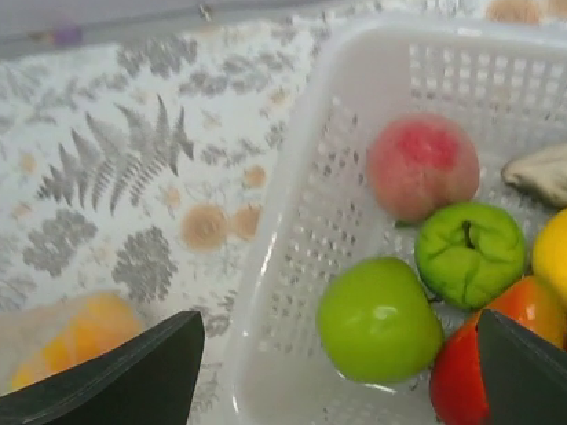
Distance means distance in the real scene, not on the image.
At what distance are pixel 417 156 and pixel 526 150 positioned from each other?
0.095 m

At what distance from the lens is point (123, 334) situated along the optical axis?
0.380 metres

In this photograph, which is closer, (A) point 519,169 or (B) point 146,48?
(A) point 519,169

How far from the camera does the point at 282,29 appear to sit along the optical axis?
472 mm

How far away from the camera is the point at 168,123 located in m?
0.486

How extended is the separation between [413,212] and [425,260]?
0.121 ft

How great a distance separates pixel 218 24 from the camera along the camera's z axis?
0.502 metres

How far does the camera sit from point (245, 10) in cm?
49.7

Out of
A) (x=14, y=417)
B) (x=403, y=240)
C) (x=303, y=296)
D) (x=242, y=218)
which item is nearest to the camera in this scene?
(x=14, y=417)

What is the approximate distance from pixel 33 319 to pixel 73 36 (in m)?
0.296

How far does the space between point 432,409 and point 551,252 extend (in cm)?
13.5

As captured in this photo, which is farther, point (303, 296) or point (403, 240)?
point (403, 240)

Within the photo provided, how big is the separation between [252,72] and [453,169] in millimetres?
216

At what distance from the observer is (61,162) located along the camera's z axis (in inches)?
20.21

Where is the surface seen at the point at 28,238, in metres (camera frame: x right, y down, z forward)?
(-0.225, 0.024, 0.505)

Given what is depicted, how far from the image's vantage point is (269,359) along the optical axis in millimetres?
319

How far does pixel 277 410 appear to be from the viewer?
309mm

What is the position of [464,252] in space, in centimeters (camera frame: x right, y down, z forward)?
(10.6, 2.3, 30.8)

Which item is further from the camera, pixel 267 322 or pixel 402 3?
pixel 402 3

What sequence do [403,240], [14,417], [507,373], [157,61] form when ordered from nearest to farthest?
[14,417] < [507,373] < [403,240] < [157,61]

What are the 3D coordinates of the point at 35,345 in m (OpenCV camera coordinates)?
(-0.159, 0.087, 0.360)

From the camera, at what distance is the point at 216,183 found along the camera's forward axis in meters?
0.456

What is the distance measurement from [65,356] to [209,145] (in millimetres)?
203
